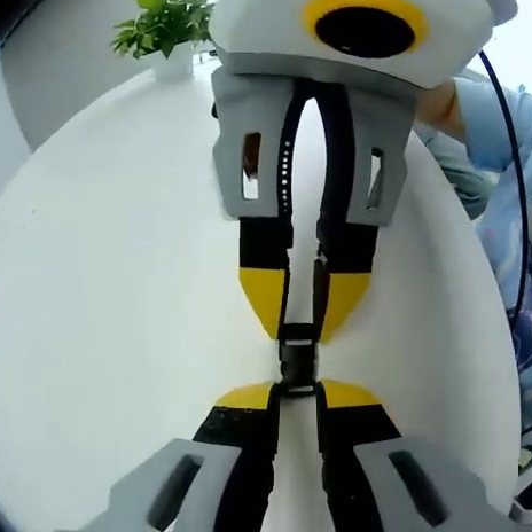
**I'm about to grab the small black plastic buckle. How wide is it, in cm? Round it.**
I'd estimate 2 cm.

